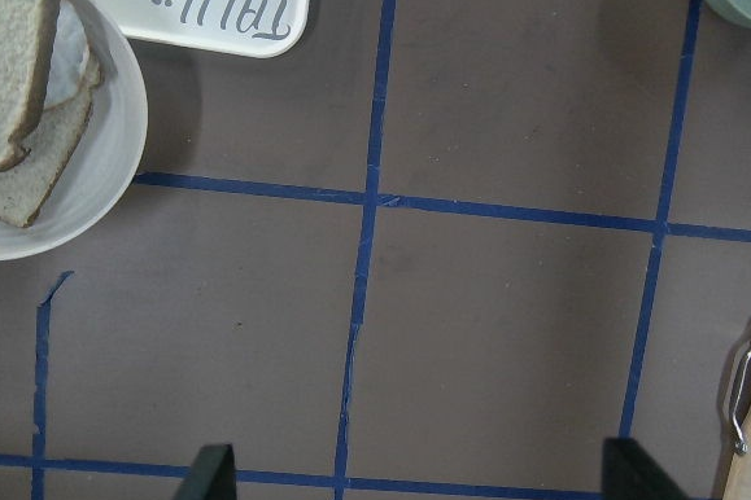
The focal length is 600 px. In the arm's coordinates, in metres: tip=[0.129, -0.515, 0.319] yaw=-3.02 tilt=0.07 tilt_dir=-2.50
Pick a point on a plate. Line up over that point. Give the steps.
Plate: at (100, 171)
Spot straight below the gripper: (361, 277)
Offset right in the image ≈ -0.191 m
Offset up in the image ≈ 0.088 m
Image right, in the arm's axes = (cos(yaw), sin(yaw)) = (cos(-3.02), sin(-3.02)) = (-0.993, -0.121)
Image up, in the arm's axes = (-sin(yaw), cos(yaw)) = (0.121, -0.993)
Move = offset right · image right + offset up · image up = -0.191 · (-0.993, -0.121) + 0.088 · (0.121, -0.993) = (0.200, -0.064) m
Target = tip + move = (0.129, -0.515) + (0.200, -0.064) = (0.329, -0.579) m
Distance to move = √(0.200² + (-0.064)²) = 0.210 m
Lined up to begin with (within 0.02 m)? 0.210 ≥ 0.02, so no
